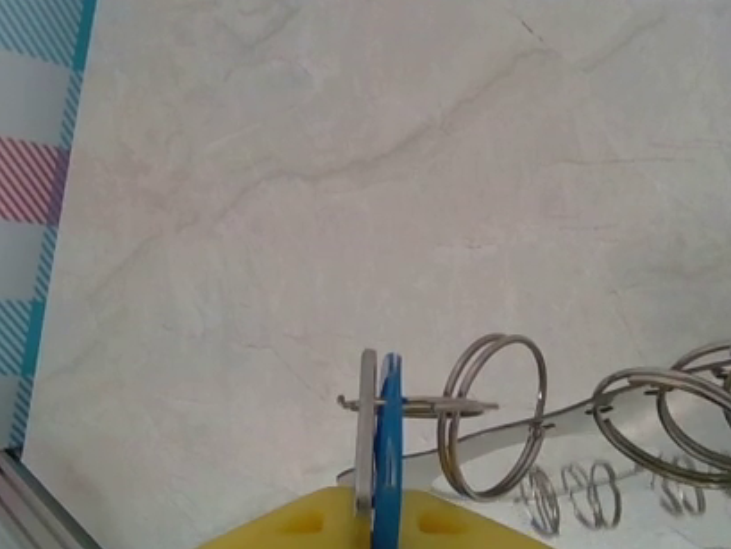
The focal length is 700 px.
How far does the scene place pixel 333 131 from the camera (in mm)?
451

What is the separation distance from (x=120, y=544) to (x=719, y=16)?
1.888 ft

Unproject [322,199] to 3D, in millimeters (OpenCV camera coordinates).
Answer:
(-28, -48, 453)

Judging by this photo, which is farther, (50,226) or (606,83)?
(50,226)

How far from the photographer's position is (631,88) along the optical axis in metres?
0.319

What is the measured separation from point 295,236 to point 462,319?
0.144 metres

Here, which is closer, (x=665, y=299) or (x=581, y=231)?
(x=665, y=299)

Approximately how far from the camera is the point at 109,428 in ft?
2.031

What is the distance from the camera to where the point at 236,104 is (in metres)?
0.524

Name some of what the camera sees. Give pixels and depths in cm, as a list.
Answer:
- key (390, 415): 7.2 cm

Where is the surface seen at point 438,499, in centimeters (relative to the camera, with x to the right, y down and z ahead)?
(0.9, 2.8, 8.7)

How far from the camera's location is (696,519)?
288 mm

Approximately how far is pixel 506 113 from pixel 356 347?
16.2 cm

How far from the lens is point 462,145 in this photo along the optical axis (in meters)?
0.382

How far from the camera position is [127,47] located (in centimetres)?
64.8

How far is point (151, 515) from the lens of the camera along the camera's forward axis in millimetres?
566

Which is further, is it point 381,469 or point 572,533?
point 572,533

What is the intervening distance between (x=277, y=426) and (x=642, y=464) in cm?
24.3
